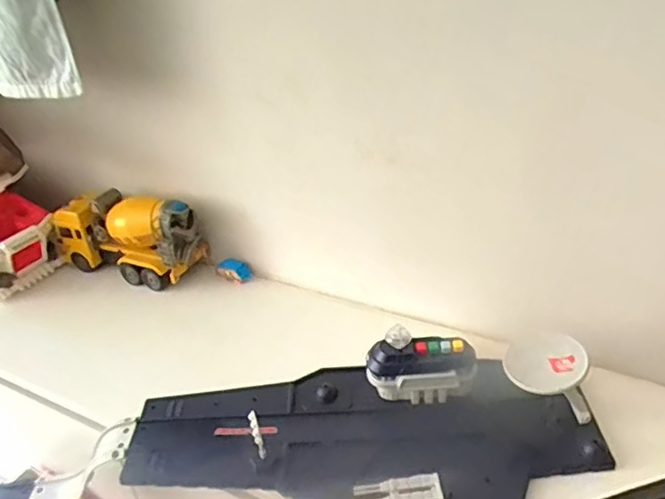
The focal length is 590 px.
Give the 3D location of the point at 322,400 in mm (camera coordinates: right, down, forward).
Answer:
(-13, 186, 725)

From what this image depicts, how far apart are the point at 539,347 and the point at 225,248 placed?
58.9 centimetres

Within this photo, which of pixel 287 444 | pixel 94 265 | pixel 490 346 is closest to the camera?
pixel 287 444

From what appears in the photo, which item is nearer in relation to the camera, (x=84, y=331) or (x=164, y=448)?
(x=164, y=448)

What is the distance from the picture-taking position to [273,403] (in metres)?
0.716

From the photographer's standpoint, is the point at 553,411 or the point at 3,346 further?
the point at 3,346

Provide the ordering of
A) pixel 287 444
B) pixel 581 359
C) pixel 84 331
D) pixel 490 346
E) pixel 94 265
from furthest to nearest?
pixel 84 331
pixel 94 265
pixel 490 346
pixel 287 444
pixel 581 359

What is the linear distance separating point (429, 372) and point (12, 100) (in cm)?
64.5

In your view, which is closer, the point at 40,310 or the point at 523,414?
the point at 523,414

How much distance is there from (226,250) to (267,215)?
13.3cm

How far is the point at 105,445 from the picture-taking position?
0.688m

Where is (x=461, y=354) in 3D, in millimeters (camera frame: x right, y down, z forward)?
(151, 123, 691)

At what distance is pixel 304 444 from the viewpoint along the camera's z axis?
0.681 meters

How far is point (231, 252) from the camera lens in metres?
1.043

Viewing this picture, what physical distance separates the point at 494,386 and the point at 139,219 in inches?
21.96

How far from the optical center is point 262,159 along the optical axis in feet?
2.792

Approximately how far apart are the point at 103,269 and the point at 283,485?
0.543m

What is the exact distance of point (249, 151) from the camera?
85.1 centimetres

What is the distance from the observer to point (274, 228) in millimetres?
976

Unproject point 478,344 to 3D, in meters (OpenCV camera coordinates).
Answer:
(0.195, 0.127, 0.789)

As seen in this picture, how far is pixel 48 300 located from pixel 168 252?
306 mm

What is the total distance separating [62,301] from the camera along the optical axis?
104.7cm

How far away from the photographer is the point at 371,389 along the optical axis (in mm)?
718
